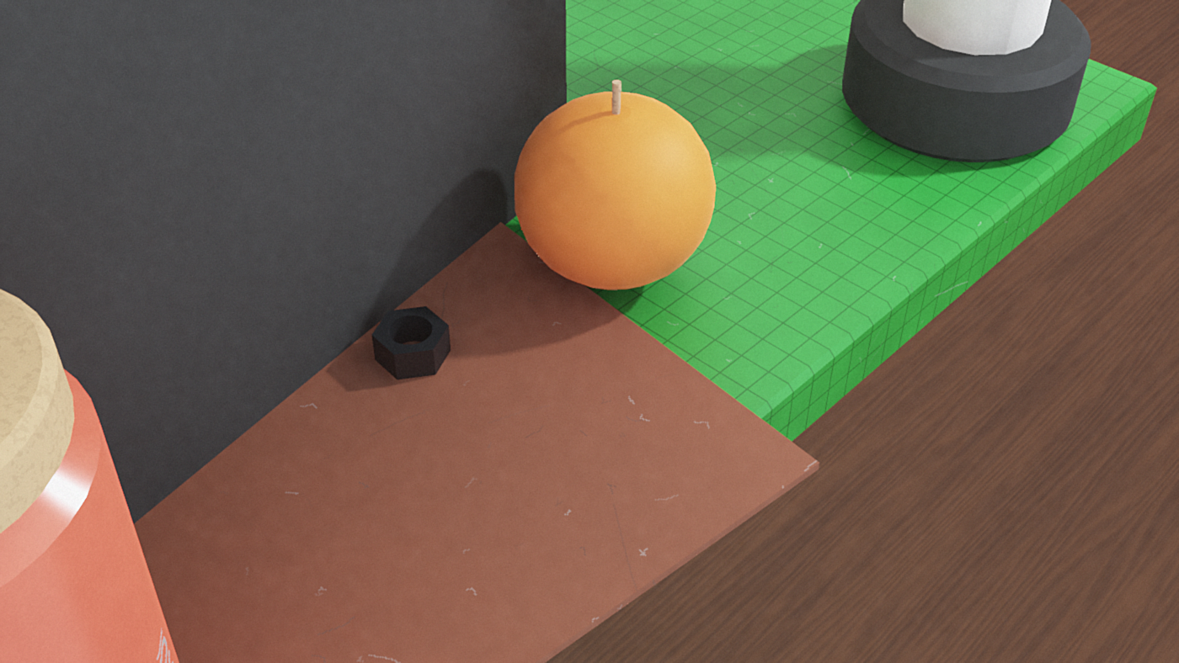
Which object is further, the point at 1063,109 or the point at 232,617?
the point at 1063,109

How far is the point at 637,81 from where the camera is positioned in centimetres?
52.3

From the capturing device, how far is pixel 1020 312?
5.530 feet

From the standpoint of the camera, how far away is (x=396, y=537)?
1.157ft

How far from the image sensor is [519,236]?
1.464 feet

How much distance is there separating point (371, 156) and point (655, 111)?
0.276 ft

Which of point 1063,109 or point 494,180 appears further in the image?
point 1063,109

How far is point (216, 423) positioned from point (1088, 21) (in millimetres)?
2129

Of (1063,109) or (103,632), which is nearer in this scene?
(103,632)

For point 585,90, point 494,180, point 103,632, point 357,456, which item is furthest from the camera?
point 585,90

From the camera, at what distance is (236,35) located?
319mm

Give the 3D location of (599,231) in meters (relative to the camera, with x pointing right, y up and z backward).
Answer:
(0.003, 0.028, -0.391)

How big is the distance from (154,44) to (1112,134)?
0.36 meters

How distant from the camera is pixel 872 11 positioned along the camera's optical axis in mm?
493

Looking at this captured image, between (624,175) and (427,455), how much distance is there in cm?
9.6

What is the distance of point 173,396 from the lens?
0.35 metres

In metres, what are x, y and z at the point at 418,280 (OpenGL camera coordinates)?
(-0.053, 0.016, -0.424)

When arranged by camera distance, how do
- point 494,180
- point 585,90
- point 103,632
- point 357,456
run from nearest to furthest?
point 103,632 < point 357,456 < point 494,180 < point 585,90

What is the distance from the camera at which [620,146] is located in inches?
15.36

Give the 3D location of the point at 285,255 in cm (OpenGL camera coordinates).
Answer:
(-8.1, 2.0, -36.5)

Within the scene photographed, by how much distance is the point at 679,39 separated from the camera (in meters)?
0.55

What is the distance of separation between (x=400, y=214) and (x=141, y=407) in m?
0.10
